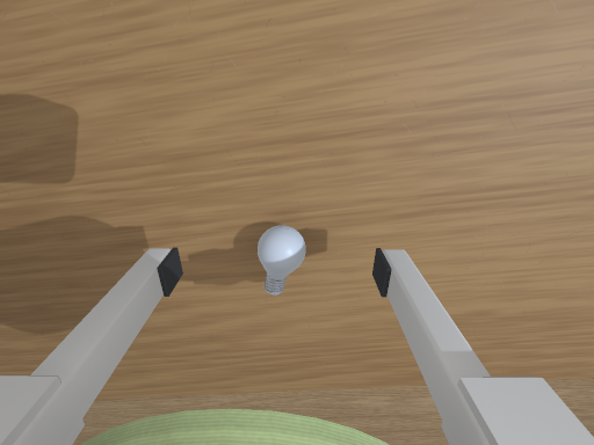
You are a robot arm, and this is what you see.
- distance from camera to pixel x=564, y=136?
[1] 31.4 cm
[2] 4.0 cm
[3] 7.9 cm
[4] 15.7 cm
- [4] 15.7 cm
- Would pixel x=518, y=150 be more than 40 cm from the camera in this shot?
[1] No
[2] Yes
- [1] No
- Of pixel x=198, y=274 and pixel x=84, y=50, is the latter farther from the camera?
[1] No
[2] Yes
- [1] No
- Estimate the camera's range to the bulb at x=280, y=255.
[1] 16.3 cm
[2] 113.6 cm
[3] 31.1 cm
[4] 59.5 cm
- [1] 16.3 cm
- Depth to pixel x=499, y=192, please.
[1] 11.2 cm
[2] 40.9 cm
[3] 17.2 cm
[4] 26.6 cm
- [3] 17.2 cm
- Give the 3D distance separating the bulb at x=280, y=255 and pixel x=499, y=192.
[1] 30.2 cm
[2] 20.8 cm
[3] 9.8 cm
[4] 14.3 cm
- [4] 14.3 cm
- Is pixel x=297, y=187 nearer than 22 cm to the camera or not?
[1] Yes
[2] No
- [1] Yes
